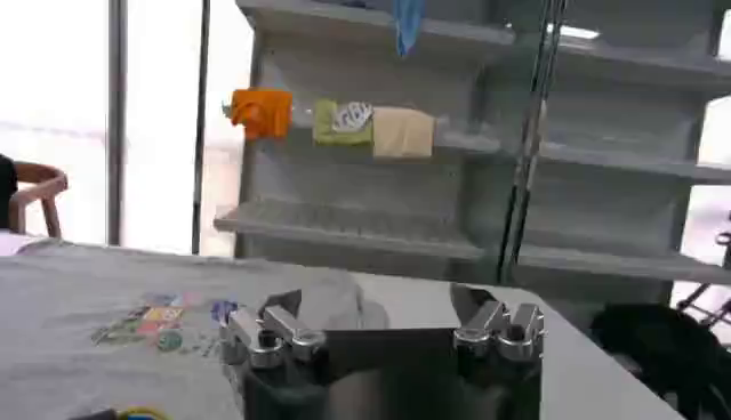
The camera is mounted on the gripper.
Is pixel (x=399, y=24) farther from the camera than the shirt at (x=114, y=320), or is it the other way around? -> Pixel (x=399, y=24) sits farther back.
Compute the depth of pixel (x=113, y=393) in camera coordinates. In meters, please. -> Around 0.330 meters.
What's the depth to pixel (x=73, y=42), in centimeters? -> Maybe 176.0 centimeters.
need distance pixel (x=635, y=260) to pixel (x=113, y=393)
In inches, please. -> roughly 63.4 inches
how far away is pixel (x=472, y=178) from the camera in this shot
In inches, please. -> Looks like 61.9 inches.
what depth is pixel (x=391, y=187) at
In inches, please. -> Roughly 63.8 inches.
